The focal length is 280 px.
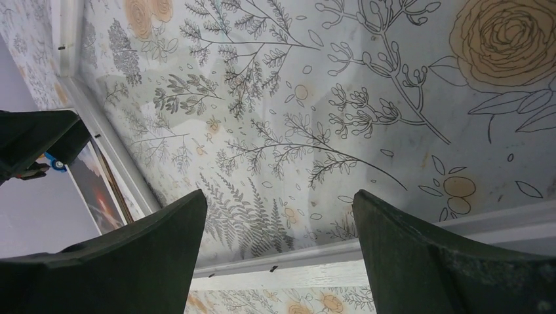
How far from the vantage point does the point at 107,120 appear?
1.267 ft

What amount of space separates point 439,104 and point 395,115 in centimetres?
1.9

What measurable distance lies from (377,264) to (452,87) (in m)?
0.078

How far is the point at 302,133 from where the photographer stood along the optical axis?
0.176 metres

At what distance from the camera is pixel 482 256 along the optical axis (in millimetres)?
59

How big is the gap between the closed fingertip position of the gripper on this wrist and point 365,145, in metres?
0.053

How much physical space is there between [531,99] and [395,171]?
6.1 centimetres

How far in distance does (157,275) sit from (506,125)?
13.8cm

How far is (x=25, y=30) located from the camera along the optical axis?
46.9 centimetres

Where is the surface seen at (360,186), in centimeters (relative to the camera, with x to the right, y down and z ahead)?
(4.6, 1.5, 16.4)

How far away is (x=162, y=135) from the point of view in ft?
0.979

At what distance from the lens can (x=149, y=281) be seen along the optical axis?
8.6cm

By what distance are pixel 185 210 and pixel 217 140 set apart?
5.03 inches

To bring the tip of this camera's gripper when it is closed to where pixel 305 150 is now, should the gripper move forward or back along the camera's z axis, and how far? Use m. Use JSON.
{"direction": "forward", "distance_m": 0.031}

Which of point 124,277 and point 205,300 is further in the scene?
point 205,300

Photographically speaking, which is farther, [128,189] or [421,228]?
[128,189]

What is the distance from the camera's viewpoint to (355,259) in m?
0.166

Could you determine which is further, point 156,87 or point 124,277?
point 156,87

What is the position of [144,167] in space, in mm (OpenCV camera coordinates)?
(-178, 10, 369)

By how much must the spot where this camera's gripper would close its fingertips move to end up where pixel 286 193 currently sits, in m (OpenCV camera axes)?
(0.005, 0.006, 0.059)

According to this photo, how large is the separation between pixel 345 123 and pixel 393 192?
0.045 meters

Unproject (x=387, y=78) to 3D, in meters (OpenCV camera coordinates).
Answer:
(0.049, -0.038, 0.131)

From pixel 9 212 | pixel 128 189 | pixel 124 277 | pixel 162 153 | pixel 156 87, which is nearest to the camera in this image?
pixel 124 277

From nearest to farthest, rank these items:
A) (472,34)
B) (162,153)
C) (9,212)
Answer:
(472,34) → (162,153) → (9,212)

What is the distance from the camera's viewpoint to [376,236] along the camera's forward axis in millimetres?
112

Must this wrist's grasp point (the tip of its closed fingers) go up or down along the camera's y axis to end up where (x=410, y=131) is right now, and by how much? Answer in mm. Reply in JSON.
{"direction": "up", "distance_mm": 32}

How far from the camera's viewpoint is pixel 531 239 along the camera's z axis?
4.33 inches
